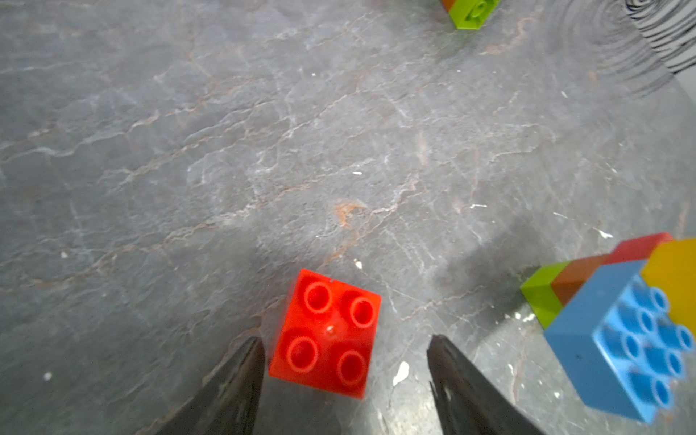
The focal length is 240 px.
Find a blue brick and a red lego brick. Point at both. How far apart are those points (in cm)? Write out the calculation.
Blue brick: pixel (614, 339), depth ~ 9.1 cm
Red lego brick: pixel (324, 343), depth ~ 7.8 cm
Gap across the image ~ 10.7 cm
Depth gap = 9.1 - 7.8 = 1.3 cm
Total distance = sqrt(gap across the image**2 + depth gap**2) = sqrt(10.7**2 + 1.3**2) = 10.8 cm
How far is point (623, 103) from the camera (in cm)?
30.3
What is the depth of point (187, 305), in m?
0.103
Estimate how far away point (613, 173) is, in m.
0.244
